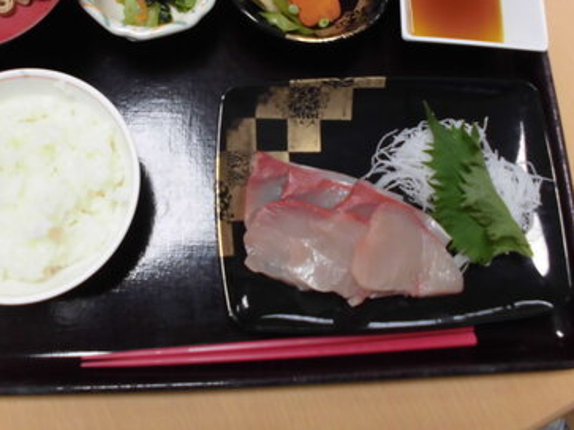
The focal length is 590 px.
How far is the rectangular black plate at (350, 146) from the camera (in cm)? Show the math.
Edge pixels: (216, 204), (561, 206)
Physical span: about 21.4 cm
Span in pixels = sqrt((561 - 216)^2 + (206 - 204)^2) = 345 px
Distance from the camera = focal length * physical span / span in pixels = 590 * 21.4 / 345 = 36.6 cm
